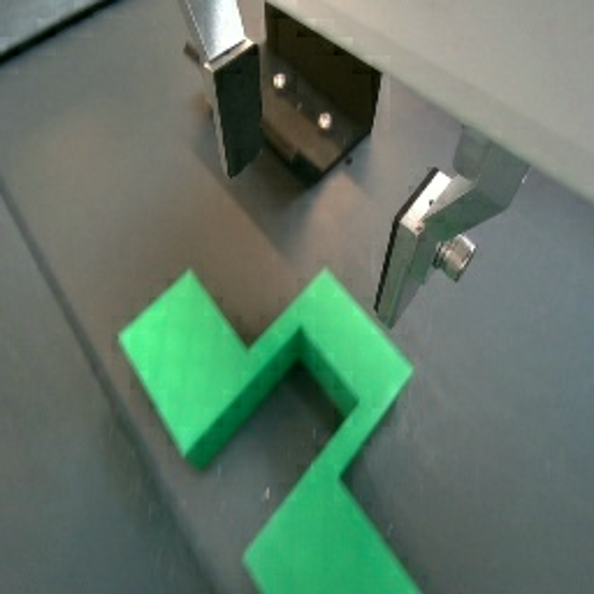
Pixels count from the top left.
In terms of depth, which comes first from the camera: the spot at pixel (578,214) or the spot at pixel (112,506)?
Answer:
the spot at pixel (112,506)
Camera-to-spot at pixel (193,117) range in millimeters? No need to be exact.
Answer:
291 millimeters
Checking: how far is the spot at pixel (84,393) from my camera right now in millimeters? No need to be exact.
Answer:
187 millimeters
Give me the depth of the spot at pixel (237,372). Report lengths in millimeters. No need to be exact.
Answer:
175 millimeters
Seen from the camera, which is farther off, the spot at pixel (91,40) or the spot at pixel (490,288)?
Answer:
the spot at pixel (91,40)
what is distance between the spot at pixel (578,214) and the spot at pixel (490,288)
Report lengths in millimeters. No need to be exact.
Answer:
88 millimeters
